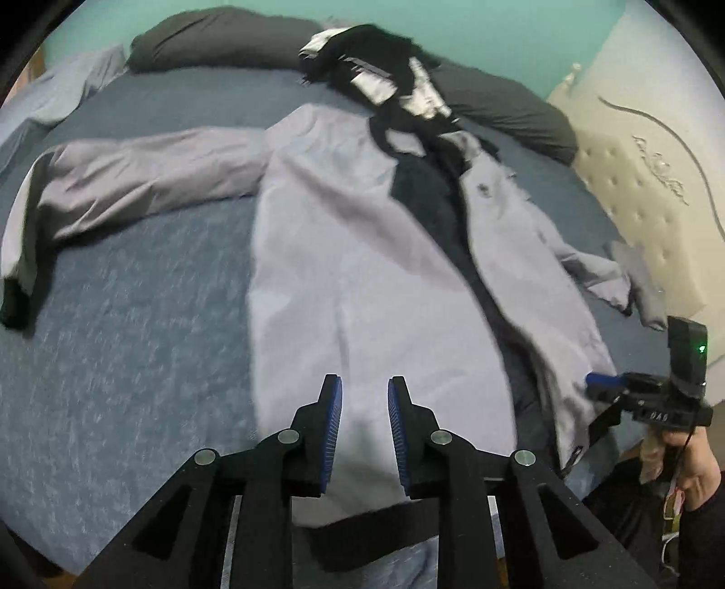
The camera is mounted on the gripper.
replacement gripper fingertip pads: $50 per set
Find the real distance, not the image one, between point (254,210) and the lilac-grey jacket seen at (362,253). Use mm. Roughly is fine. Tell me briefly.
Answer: It comes to 128 millimetres.
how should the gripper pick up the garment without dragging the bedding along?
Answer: Pinch just the garment's fabric near an edge and lift it slowly, keeping the fingertips from catching the sheet underneath.
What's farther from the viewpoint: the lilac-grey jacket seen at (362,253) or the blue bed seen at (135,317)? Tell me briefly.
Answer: the lilac-grey jacket
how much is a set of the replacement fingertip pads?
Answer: $50 per set
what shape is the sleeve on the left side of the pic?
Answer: It's a long tube shape that stretches out to the left and bends downward near the cuff.
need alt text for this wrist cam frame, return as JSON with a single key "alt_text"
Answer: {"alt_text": "A light grey long-sleeved garment with a dark lining spread open on a blue-grey bed, with black gripper fingers in the foreground and a second gripper held by a person at the right."}
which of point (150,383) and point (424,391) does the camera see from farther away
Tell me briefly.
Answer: Probably point (424,391).
